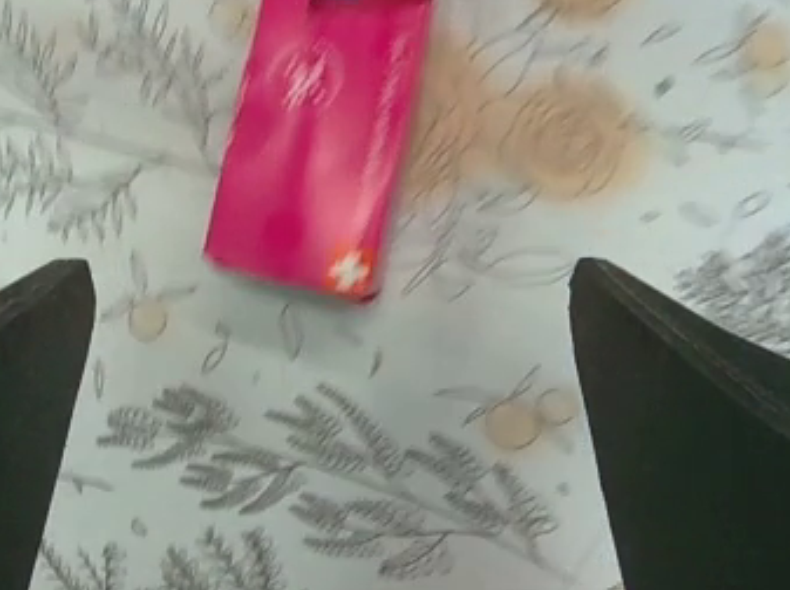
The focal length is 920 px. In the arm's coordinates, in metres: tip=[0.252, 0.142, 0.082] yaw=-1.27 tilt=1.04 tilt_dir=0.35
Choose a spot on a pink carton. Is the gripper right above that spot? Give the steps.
Pink carton: pixel (301, 214)
Where the gripper would land: (347, 289)
Error right in the image ≈ -0.010 m
Error up in the image ≈ 0.016 m
Image right, in the arm's axes = (cos(yaw), sin(yaw)) = (cos(-1.27), sin(-1.27)) = (0.296, -0.955)
Image up, in the arm's axes = (-sin(yaw), cos(yaw)) = (0.955, 0.296)
Move = error right · image right + error up · image up = -0.010 · (0.296, -0.955) + 0.016 · (0.955, 0.296) = (0.012, 0.014) m
Target = tip + move = (0.252, 0.142) + (0.012, 0.014) = (0.264, 0.156) m
Distance to move = √(0.012² + 0.014²) = 0.018 m
Lined up (within 0.02 m)? 0.018 < 0.02, so yes
